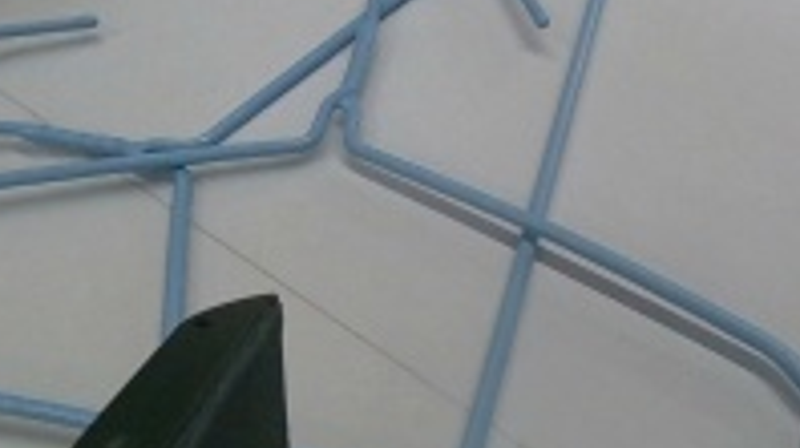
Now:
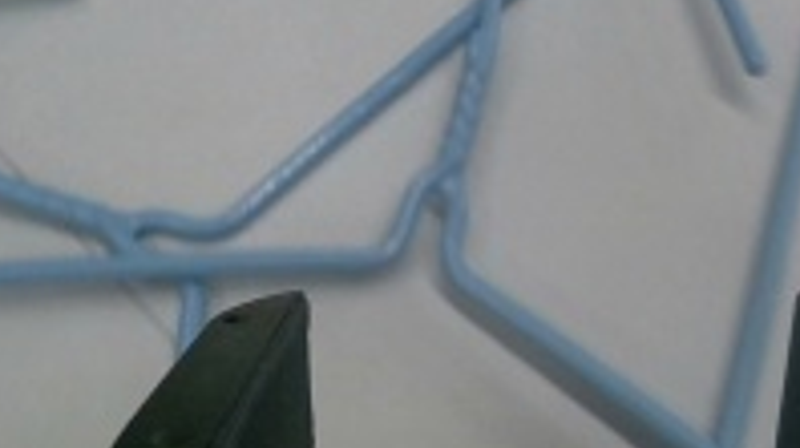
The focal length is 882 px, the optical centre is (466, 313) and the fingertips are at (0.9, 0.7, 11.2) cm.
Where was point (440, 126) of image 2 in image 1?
[341, 80]
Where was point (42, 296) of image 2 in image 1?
[80, 193]
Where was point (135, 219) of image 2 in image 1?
[143, 144]
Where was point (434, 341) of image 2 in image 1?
[342, 188]
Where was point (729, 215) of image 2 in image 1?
[534, 108]
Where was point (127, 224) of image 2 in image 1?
[138, 146]
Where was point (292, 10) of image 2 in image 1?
[241, 31]
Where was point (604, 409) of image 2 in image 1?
[458, 211]
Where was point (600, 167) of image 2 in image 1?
[448, 92]
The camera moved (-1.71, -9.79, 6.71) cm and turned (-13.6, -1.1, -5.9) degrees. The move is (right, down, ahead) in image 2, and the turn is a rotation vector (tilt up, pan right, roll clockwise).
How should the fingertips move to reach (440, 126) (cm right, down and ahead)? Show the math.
Match in image 1: (341, 80)
Lens distortion: small
With the camera's turn undone = (341, 80) rotated by (13.6, 1.1, 5.9) degrees = (385, -175)
Shift in y = -175 - 126 = -301 px
Pixels from centre = -175 - 313 = -488 px
Depth = (focal length · move down - pixels from centre · move ahead) / shift = (882 · (-9.79) - (-488) · 6.71) / (-301) = (-8634.78 - (-3274.48)) / (-301) = -5360.3 / (-301) = 17.8 cm
Right of the camera = (x - centre x) · depth / focal length = (440 - 466) · 17.8 / 882 = -0.5 cm
Down from the camera = (y - centre y) · depth / focal length = (126 - 313) · 17.8 / 882 = -3.8 cm
Offset = (right, down, depth) - fingertips = (-0.5, -3.8, 17.8) - (0.9, 0.7, 11.2) = (-1.4, -4.5, 6.6) cm
Between the fingers? no
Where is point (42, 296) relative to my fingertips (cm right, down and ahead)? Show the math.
Match in image 1: (80, 193)
Lens distortion: small
With the camera's turn undone = (80, 193) rotated by (13.6, 1.1, 5.9) degrees = (101, -71)
Shift in y = -71 - 296 = -367 px
Pixels from centre = -71 - 313 = -384 px
Depth = (focal length · move down - pixels from centre · move ahead) / shift = (882 · (-9.79) - (-384) · 6.71) / (-367) = (-8634.78 - (-2576.64)) / (-367) = -6058.14 / (-367) = 16.5 cm
Right of the camera = (x - centre x) · depth / focal length = (42 - 466) · 16.5 / 882 = -7.9 cm
Down from the camera = (y - centre y) · depth / focal length = (296 - 313) · 16.5 / 882 = -0.3 cm
Offset = (right, down, depth) - fingertips = (-7.9, -0.3, 16.5) - (0.9, 0.7, 11.2) = (-8.8, -1.0, 5.3) cm
Between the fingers? no
